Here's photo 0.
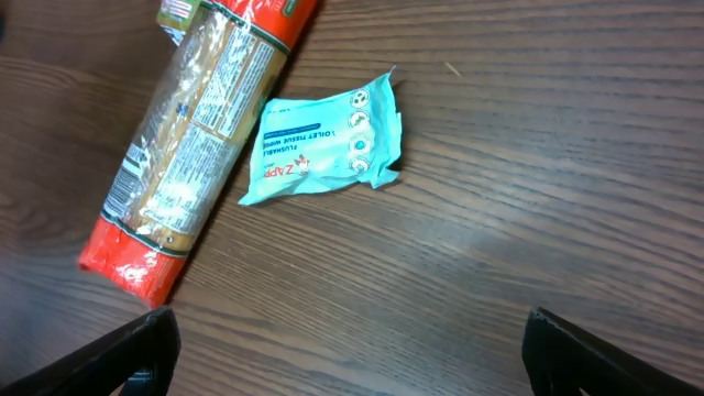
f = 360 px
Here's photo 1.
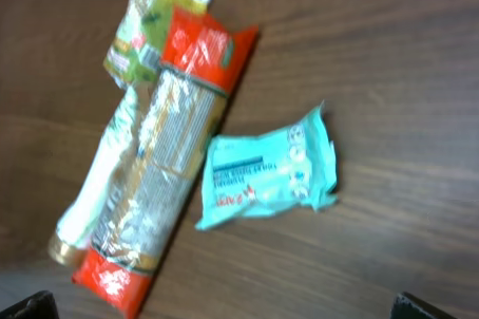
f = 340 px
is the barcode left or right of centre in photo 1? Left.
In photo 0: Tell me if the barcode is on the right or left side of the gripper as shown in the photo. Left.
